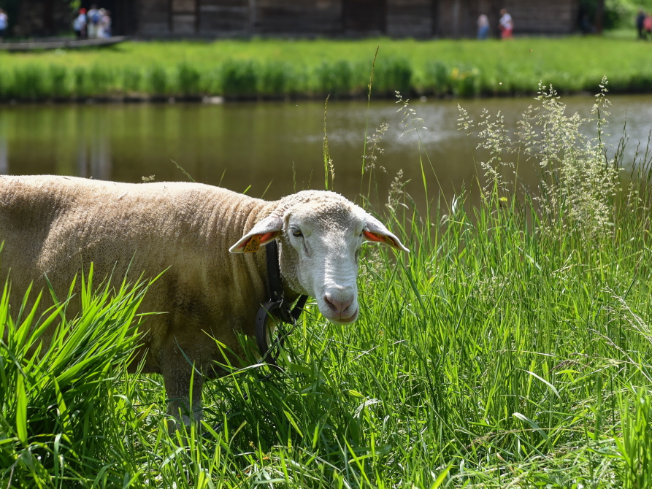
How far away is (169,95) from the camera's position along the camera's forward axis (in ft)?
89.0

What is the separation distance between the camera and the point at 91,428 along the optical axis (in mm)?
3862

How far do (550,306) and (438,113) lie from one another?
63.6ft

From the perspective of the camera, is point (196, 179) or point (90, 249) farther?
point (196, 179)

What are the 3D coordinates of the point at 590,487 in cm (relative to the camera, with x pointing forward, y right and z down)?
(396, 93, 86)

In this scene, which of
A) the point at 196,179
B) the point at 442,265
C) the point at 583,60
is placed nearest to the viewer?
the point at 442,265

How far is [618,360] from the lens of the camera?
175 inches

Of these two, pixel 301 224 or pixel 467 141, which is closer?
pixel 301 224

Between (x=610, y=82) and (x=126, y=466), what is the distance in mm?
27620

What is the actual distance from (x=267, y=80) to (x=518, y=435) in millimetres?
23553

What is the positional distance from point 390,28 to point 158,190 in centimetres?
3733

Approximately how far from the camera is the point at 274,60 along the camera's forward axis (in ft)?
97.0

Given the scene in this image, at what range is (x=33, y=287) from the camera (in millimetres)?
4862

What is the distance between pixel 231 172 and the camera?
17189 mm

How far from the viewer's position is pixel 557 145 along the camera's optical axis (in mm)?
6301

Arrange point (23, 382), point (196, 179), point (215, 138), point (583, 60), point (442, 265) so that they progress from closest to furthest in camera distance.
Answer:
1. point (23, 382)
2. point (442, 265)
3. point (196, 179)
4. point (215, 138)
5. point (583, 60)

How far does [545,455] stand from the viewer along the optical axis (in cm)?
425

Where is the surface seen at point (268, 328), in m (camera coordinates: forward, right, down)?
(4.90, -0.26, 0.37)

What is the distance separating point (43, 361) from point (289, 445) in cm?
104

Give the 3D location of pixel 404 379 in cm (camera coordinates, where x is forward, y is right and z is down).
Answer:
(485, 34, 59)

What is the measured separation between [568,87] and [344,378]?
2533cm

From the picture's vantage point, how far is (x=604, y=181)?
6096mm

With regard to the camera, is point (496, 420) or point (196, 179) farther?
point (196, 179)
